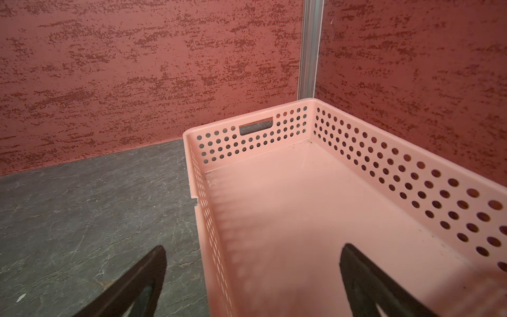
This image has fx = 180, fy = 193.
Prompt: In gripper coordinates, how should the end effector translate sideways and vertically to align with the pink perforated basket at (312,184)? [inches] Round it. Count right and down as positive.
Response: 4, 3

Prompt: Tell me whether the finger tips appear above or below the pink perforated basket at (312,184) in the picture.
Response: below

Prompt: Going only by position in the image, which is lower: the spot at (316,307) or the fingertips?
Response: the spot at (316,307)

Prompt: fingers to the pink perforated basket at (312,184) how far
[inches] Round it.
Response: 8

